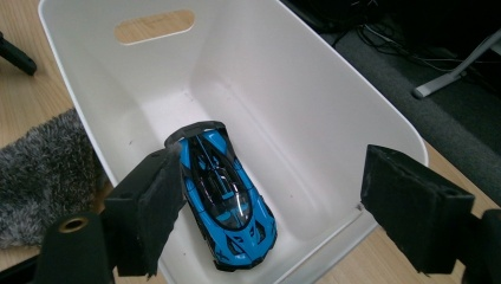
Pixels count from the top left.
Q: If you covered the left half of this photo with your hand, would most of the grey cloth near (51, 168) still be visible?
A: No.
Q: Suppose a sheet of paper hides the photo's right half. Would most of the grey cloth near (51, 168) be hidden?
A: No.
